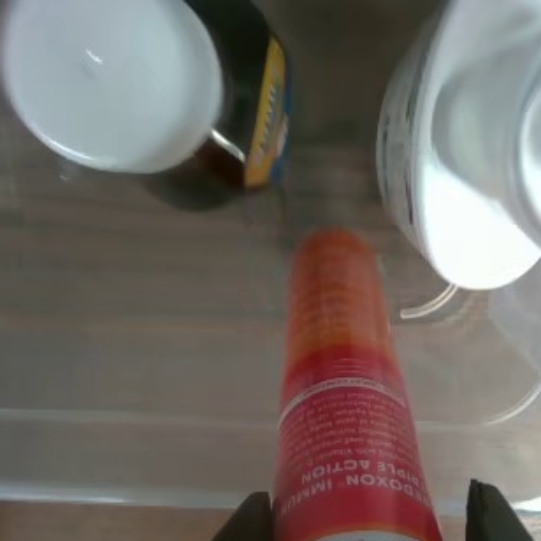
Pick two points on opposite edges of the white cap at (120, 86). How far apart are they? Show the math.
Physical size ≈ 3.3 cm
Edges: (4, 86), (222, 86)
Apparent size = 222 - 4 = 218 px
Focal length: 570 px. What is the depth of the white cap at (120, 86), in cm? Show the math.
Distance from the camera = focal length * physical size / apparent size = 570 * 3.3 / 218 = 8.6 cm
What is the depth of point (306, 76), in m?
0.19
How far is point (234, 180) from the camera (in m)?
0.14
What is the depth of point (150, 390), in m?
0.23
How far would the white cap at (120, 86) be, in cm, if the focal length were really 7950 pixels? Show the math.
Distance from the camera = focal length * physical size / apparent size = 7950 * 3.3 / 218 = 120.3 cm
